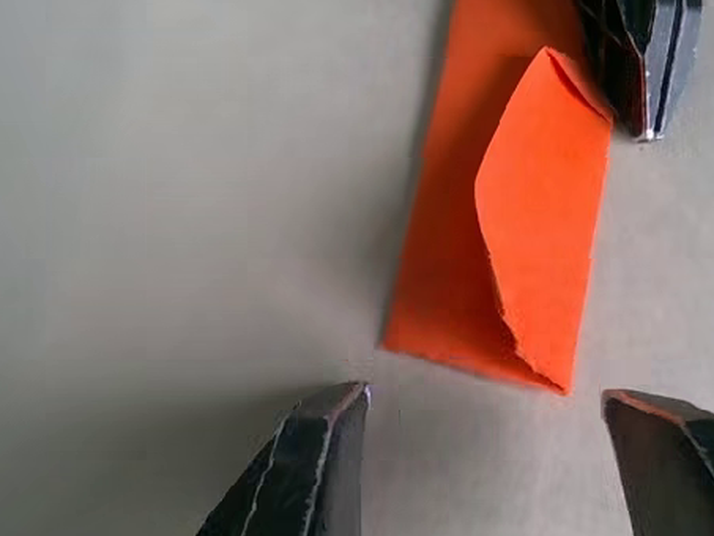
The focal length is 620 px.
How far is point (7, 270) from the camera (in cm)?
9.7
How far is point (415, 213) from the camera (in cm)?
12.6
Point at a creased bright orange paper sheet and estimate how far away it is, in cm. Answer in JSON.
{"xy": [524, 262], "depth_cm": 12.4}
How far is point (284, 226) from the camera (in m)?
0.114
